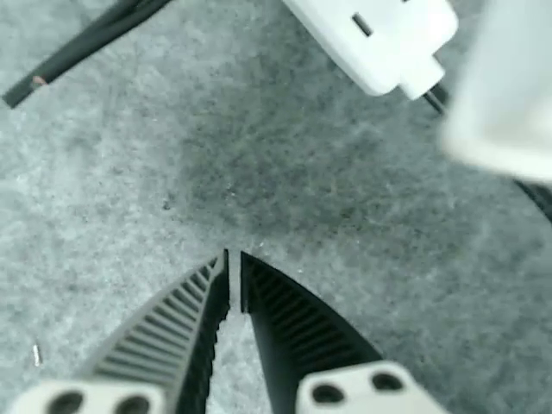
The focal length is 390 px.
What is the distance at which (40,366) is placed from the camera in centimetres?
14.7

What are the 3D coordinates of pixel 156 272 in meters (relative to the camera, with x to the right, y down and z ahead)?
(-0.037, 0.023, 0.131)

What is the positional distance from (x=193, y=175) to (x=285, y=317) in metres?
0.051

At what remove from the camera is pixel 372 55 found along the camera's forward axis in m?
0.101

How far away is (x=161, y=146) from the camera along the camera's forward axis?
0.118m

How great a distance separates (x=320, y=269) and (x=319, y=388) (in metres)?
0.055

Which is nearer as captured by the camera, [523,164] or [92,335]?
[523,164]

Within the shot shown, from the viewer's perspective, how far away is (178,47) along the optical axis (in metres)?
0.108

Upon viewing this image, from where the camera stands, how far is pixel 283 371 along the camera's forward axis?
0.275ft

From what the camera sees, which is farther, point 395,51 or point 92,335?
point 92,335

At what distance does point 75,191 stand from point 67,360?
6.5cm

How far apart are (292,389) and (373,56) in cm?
8.1

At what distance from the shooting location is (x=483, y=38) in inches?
3.91

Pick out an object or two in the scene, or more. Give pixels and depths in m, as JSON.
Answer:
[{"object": "white outlet block", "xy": [379, 39], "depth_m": 0.100}]

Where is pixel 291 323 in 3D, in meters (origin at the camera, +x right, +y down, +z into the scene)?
(0.006, 0.029, 0.096)

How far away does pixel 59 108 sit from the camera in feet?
0.387

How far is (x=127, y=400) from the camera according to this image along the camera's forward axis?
0.226 ft
